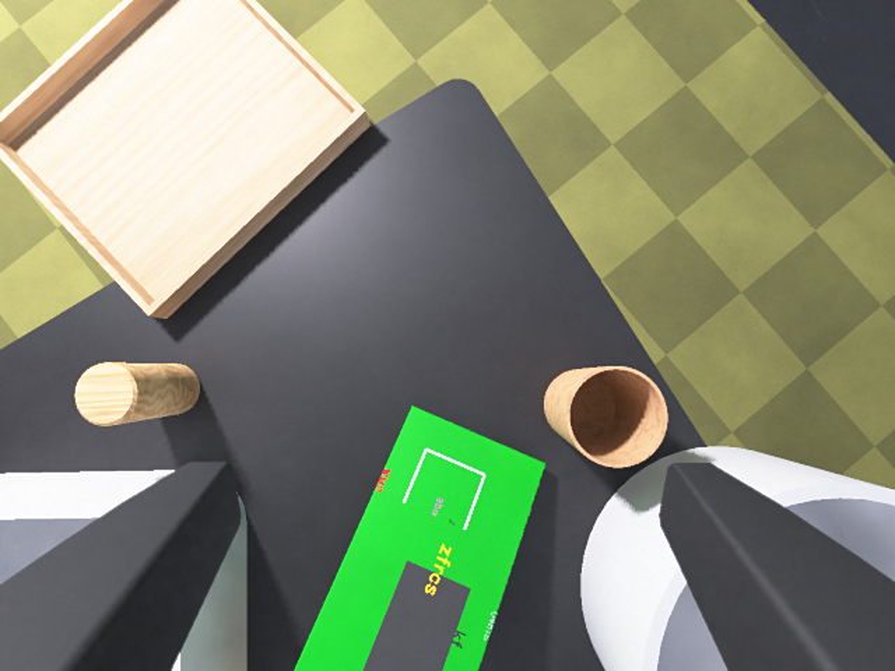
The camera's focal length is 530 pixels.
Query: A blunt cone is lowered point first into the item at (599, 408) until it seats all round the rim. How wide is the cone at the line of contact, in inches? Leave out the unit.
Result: 1.4
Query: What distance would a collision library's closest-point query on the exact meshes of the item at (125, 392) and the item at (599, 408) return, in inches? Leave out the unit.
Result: 6.8
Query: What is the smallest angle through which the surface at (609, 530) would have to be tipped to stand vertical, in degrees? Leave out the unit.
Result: 0
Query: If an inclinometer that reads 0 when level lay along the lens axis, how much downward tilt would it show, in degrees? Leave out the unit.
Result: 87
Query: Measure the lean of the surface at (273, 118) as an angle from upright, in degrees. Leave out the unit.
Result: 90
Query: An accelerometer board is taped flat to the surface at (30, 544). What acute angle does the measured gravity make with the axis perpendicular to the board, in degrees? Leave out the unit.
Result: 0
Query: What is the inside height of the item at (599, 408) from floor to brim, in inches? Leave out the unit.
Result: 2.3
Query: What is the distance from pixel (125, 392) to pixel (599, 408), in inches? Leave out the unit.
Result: 8.3
